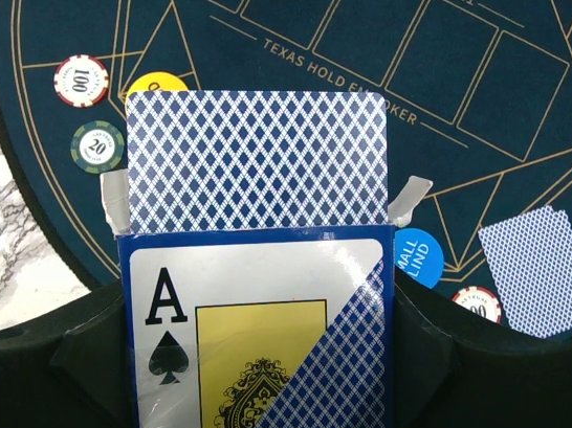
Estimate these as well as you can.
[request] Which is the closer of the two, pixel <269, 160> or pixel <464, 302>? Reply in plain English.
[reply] Looking at pixel <269, 160> and pixel <464, 302>, what sits nearer the lens is pixel <269, 160>.
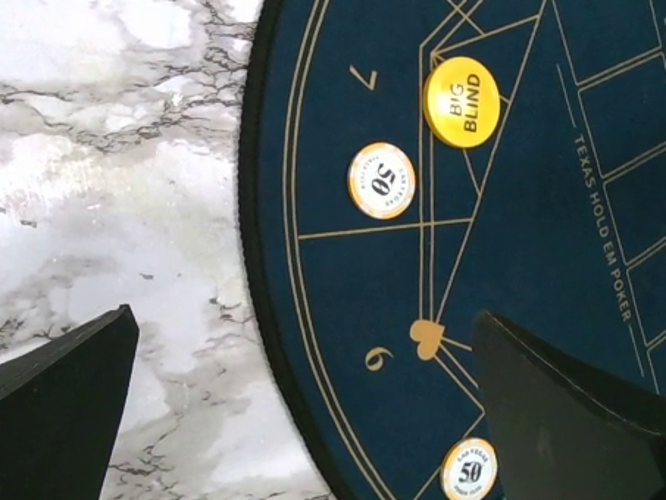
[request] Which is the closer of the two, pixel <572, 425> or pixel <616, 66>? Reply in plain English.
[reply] Looking at pixel <572, 425> and pixel <616, 66>, what sits nearer the lens is pixel <572, 425>.
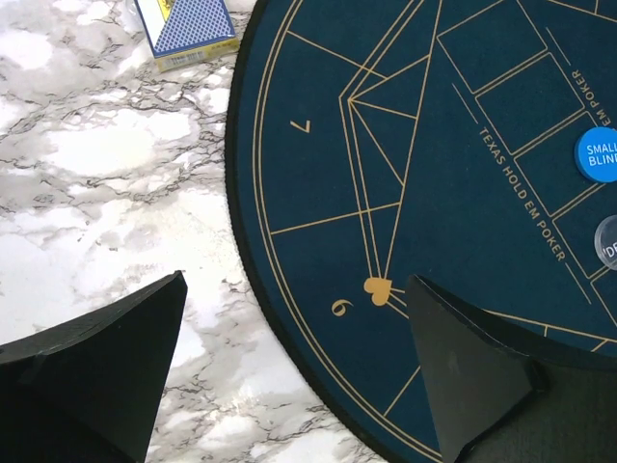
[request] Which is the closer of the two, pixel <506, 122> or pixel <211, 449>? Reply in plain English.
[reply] Looking at pixel <506, 122> and pixel <211, 449>, what sits nearer the lens is pixel <211, 449>.
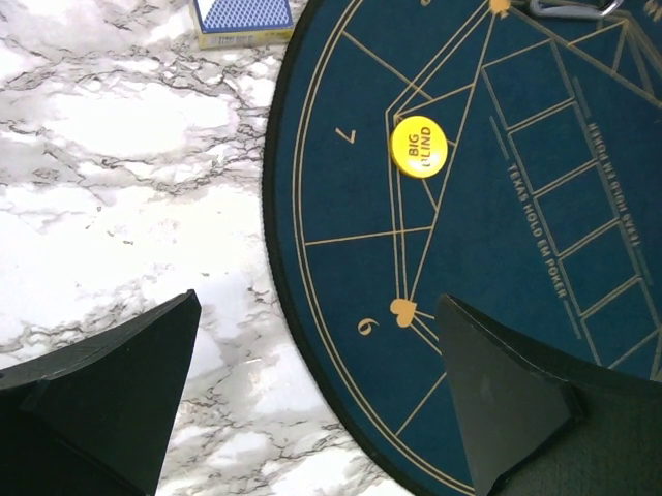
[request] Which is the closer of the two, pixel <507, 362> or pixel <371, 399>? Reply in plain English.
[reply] Looking at pixel <507, 362> and pixel <371, 399>, what sits nearer the lens is pixel <507, 362>.
